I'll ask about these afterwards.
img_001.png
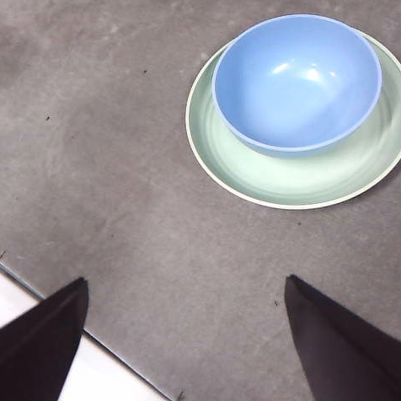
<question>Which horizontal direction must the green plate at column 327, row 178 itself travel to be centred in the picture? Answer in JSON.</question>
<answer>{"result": "left"}</answer>
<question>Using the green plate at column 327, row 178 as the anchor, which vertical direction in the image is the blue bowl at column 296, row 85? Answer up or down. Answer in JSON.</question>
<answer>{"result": "up"}</answer>
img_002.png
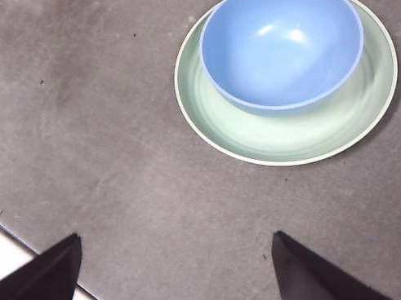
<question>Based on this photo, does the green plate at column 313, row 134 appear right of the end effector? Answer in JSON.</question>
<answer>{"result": true}</answer>
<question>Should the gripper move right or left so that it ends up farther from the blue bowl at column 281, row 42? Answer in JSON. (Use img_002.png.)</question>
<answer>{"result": "left"}</answer>
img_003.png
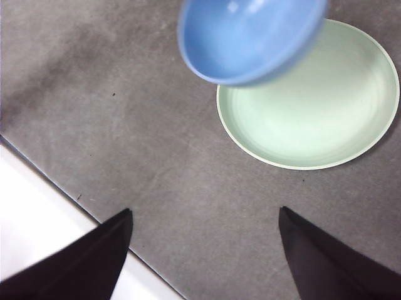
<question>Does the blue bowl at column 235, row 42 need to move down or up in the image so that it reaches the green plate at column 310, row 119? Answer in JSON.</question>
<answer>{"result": "down"}</answer>
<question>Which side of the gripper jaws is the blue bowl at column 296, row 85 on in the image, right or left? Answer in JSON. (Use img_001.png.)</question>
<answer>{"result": "right"}</answer>
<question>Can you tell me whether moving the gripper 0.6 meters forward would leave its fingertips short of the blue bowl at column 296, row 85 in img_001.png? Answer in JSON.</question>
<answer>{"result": false}</answer>
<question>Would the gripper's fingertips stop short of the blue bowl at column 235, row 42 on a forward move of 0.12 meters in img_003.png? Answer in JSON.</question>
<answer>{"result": true}</answer>
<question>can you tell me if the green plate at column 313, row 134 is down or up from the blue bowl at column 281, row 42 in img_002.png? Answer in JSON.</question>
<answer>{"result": "down"}</answer>
